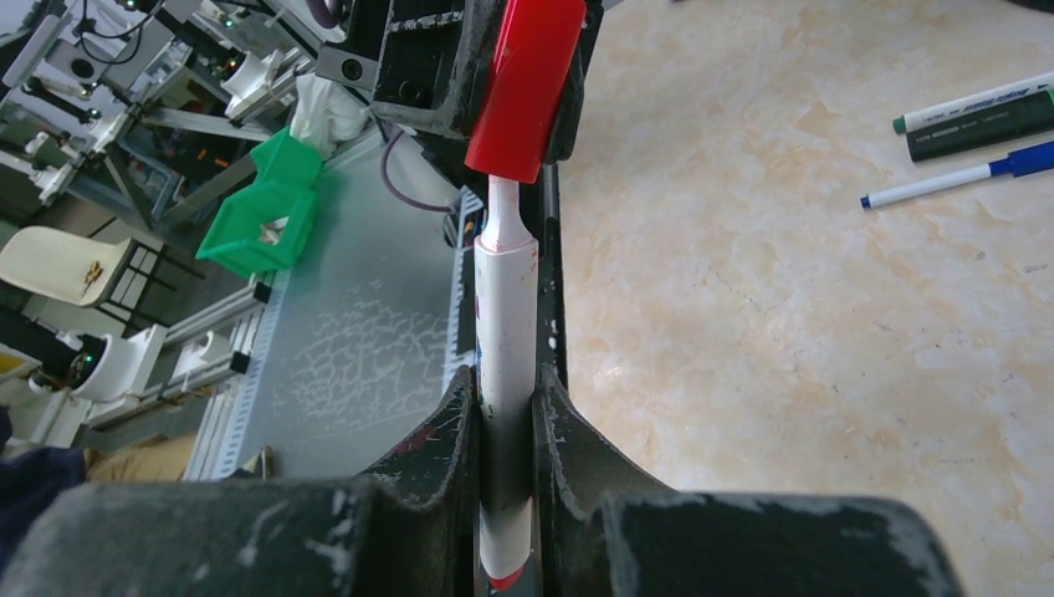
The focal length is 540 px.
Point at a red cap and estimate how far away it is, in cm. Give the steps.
Position in the image: (506, 100)
Edge pixels: (490, 74), (559, 93)
Span in pixels = sqrt((559 - 490)**2 + (93 - 74)**2) = 72 px
Actual span ~ 1.1 cm
Distance from the camera = focal length * actual span / span in pixels = 540 * 1.1 / 72 = 8.2 cm
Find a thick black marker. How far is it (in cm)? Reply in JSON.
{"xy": [1019, 118], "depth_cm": 33.4}
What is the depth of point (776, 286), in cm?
39.0
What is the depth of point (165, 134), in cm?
313.6
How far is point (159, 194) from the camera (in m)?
3.56
